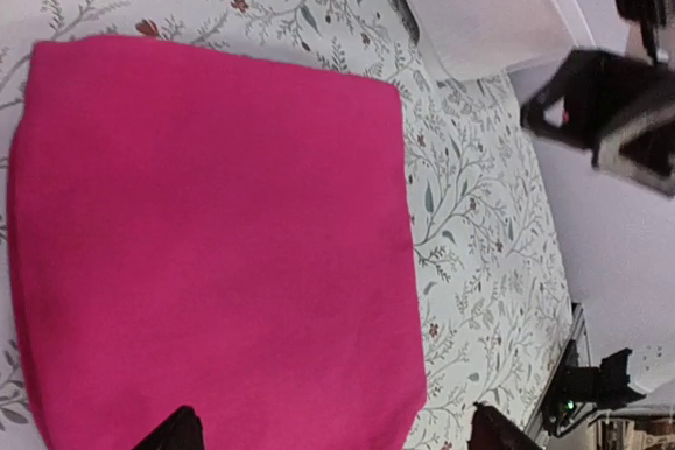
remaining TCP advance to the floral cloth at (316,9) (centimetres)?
about 30.3cm

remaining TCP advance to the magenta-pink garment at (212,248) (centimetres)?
about 11.2cm

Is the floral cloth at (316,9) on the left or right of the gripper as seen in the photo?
left

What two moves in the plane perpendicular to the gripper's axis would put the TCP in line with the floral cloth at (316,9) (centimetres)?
1.8cm to the left; 12.4cm up

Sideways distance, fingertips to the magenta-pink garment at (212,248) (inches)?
2.5in to the left

